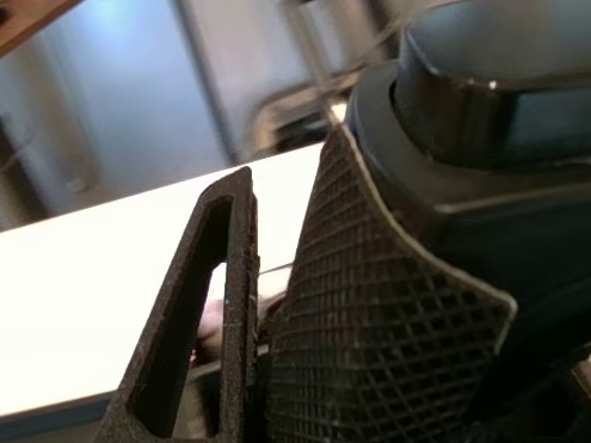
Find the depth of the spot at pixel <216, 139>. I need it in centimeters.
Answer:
195.8 centimeters
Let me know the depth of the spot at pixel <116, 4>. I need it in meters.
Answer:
1.685 meters
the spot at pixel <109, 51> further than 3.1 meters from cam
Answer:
No
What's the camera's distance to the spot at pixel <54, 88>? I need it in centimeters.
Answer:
178.5 centimeters
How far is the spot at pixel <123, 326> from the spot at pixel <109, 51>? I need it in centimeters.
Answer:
139.6 centimeters
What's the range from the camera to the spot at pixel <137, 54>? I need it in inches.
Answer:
69.8 inches
